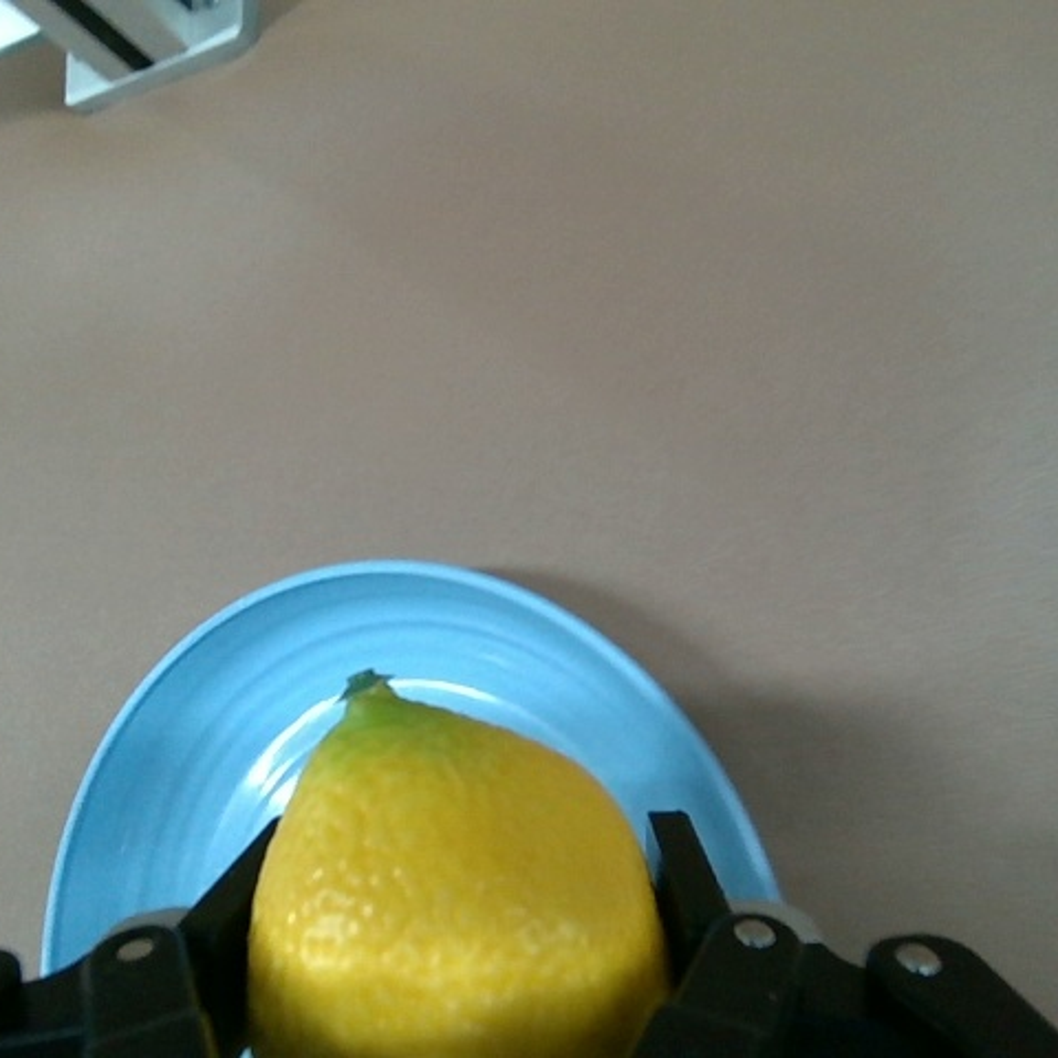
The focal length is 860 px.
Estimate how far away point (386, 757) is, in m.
0.13
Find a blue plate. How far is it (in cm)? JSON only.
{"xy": [201, 759], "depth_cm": 22.9}
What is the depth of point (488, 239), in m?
0.24
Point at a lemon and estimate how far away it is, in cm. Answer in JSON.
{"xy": [455, 902], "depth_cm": 11.1}
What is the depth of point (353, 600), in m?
0.22
